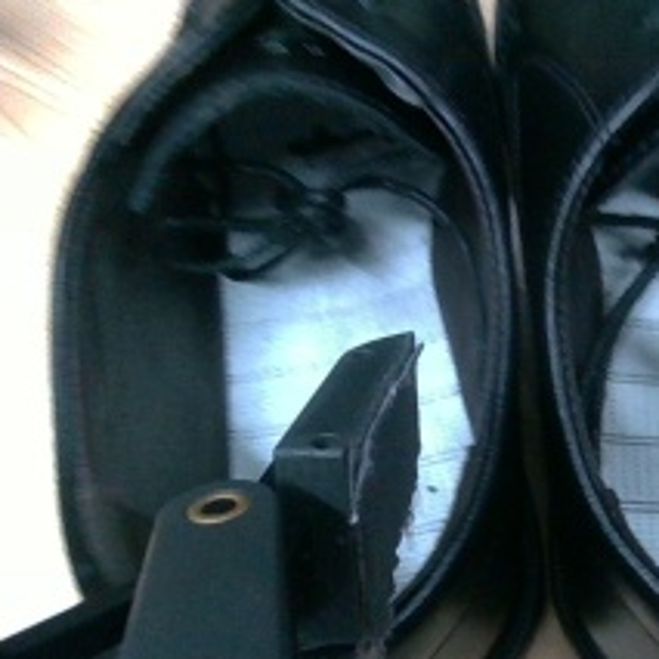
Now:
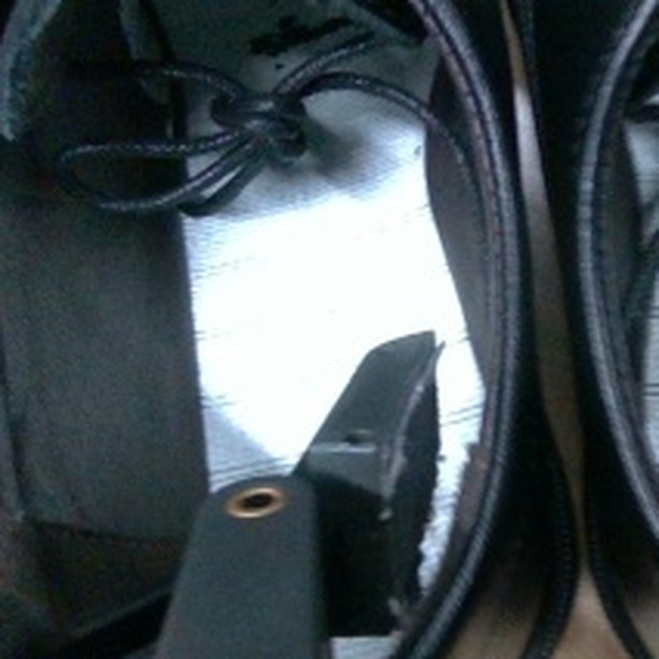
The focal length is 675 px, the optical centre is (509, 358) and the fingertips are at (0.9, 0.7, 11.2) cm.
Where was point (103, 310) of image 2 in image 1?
[167, 350]
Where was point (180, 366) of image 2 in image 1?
[215, 402]
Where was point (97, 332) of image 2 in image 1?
[162, 367]
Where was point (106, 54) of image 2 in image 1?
[190, 153]
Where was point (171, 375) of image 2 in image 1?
[209, 409]
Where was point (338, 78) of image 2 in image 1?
[373, 180]
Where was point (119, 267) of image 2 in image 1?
[179, 317]
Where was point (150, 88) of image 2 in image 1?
[203, 179]
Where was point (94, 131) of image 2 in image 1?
[175, 209]
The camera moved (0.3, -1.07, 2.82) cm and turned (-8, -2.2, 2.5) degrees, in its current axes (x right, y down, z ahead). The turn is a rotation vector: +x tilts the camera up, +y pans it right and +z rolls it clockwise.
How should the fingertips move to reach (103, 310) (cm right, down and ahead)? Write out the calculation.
Match in image 1: (167, 350)
Lens distortion: small
Without the rotation = (167, 350) rotated by (8, 2.2, -2.5) degrees = (194, 270)
Shift in x = 194 − 103 = 91 px
Pixels from centre = 194 − 509 = -315 px
Depth = (focal length × move right − pixels from centre × move ahead) / shift = (675 × 0.3 − (-315) × 2.82) / 91 = (202.5 − (-888.3)) / 91 = 1090.8 / 91 = 12.0 cm
Right of the camera = (x − centre x) × depth / focal length = (103 − 509) × 12.0 / 675 = -7.2 cm
Down from the camera = (y − centre y) × depth / focal length = (310 − 358) × 12.0 / 675 = -0.9 cm
Offset = (right, down, depth) − fingertips = (-7.2, -0.9, 12.0) − (0.9, 0.7, 11.2) = (-8.1, -1.6, 0.8) cm
Between the fingers? no
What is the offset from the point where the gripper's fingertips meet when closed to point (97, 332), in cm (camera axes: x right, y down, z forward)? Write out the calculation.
Match in image 1: (162, 367)
Lens distortion: small
Without the rotation = (162, 367) rotated by (8, 2.2, -2.5) degrees = (191, 287)
Shift in x = 191 − 97 = 94 px
Pixels from centre = 191 − 509 = -318 px
Depth = (focal length × move right − pixels from centre × move ahead) / shift = (675 × 0.3 − (-318) × 2.82) / 94 = (202.5 − (-896.76)) / 94 = 1099.26 / 94 = 11.7 cm
Right of the camera = (x − centre x) × depth / focal length = (97 − 509) × 11.7 / 675 = -7.1 cm
Down from the camera = (y − centre y) × depth / focal length = (332 − 358) × 11.7 / 675 = -0.5 cm
Offset = (right, down, depth) − fingertips = (-7.1, -0.5, 11.7) − (0.9, 0.7, 11.2) = (-8.0, -1.2, 0.5) cm
Between the fingers? no
